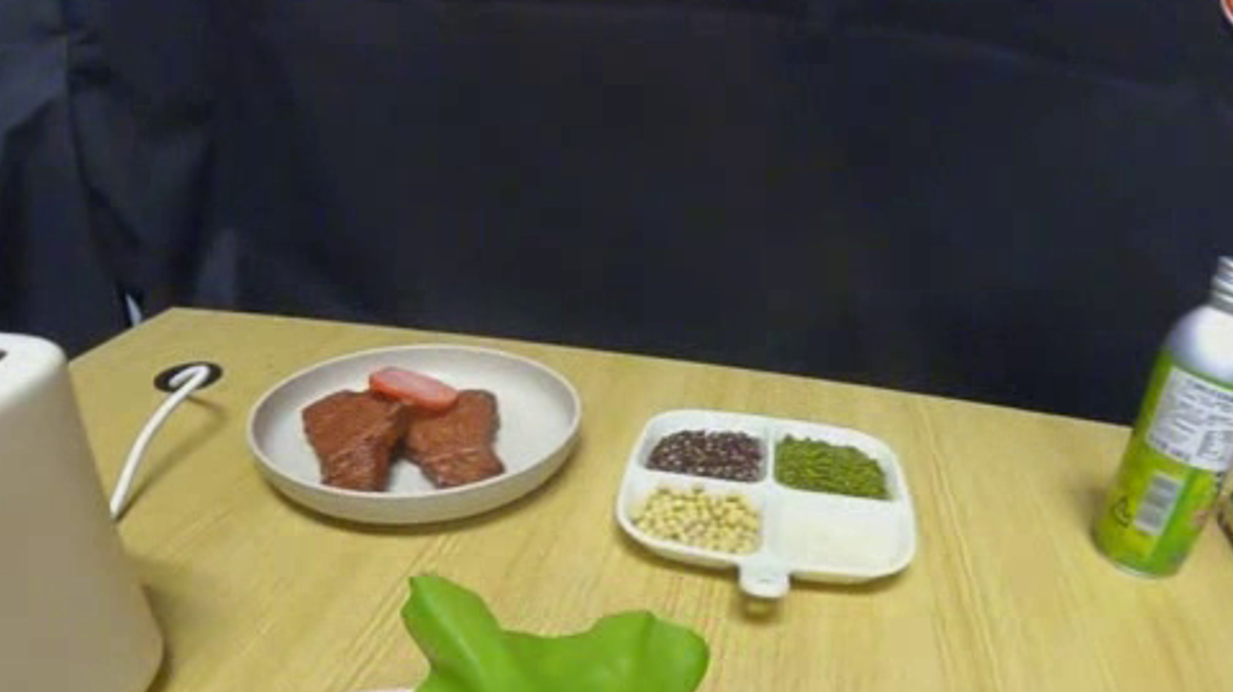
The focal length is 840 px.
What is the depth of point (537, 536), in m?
0.45
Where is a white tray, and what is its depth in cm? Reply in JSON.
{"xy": [834, 539], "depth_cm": 43.1}
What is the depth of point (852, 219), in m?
0.65
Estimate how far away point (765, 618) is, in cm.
39.2
